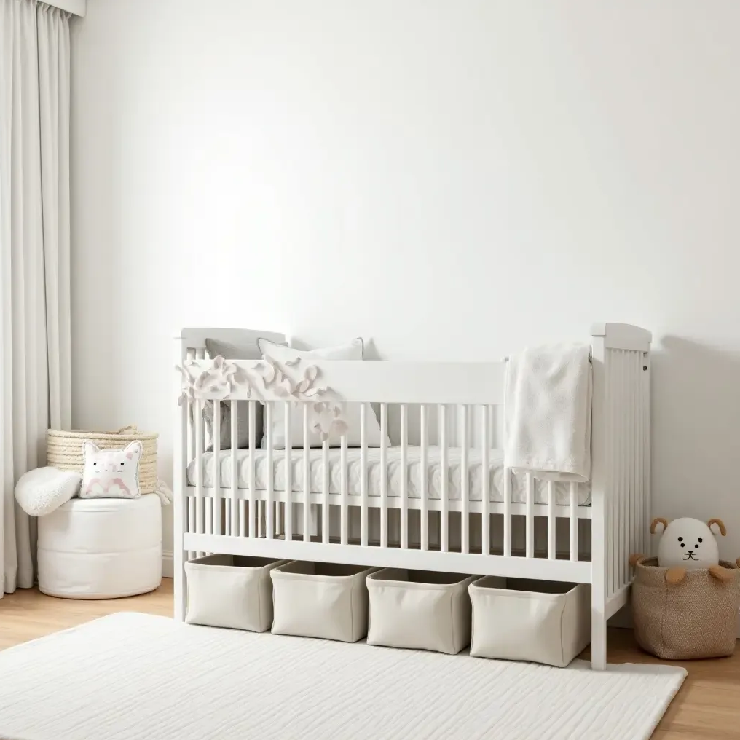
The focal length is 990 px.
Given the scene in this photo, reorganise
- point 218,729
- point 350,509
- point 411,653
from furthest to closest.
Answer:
point 350,509 > point 411,653 > point 218,729

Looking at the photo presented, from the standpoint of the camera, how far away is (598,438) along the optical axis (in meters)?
2.49

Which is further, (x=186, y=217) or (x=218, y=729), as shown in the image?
(x=186, y=217)

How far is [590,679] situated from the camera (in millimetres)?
2415

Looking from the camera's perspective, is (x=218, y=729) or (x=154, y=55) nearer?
(x=218, y=729)

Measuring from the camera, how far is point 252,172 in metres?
3.57

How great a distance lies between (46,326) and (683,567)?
2.41 meters

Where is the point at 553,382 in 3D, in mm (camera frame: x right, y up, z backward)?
(460, -30, -2485)

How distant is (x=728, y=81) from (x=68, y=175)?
7.85ft

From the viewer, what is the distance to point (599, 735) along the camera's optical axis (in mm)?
2042

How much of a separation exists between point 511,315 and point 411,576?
0.88 metres

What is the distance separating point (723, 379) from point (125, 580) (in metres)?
2.06

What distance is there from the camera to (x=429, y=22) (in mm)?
3270

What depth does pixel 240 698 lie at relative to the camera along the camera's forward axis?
228 cm

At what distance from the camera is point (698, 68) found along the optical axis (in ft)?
9.56

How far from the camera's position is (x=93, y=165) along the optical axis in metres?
3.85

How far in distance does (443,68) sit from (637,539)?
63.7 inches

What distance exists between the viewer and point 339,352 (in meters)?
3.24

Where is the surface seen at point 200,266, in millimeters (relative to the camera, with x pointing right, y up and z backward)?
(-624, 380, -3661)

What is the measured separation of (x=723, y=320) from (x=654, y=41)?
0.86 metres

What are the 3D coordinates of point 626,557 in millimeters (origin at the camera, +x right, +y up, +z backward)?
(715, -524, -2776)

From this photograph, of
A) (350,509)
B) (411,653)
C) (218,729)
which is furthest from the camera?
(350,509)
